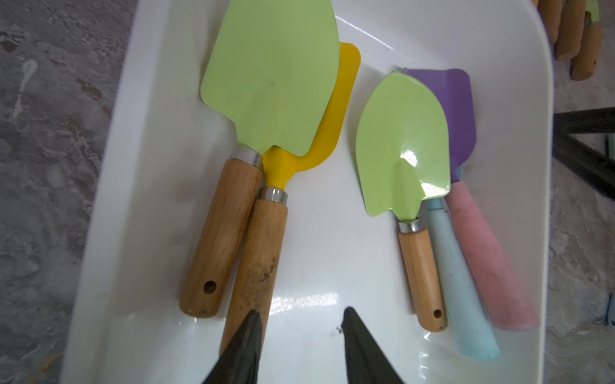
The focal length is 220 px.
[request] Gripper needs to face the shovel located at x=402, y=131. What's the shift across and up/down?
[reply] 7.5 cm right / 5.6 cm up
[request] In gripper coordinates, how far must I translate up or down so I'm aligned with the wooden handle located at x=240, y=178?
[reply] 4.3 cm up
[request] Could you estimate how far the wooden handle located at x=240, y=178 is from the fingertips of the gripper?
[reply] 7.2 cm
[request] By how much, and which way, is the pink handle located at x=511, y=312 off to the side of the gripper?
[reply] 13.7 cm right
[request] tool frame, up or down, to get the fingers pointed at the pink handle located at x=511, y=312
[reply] down
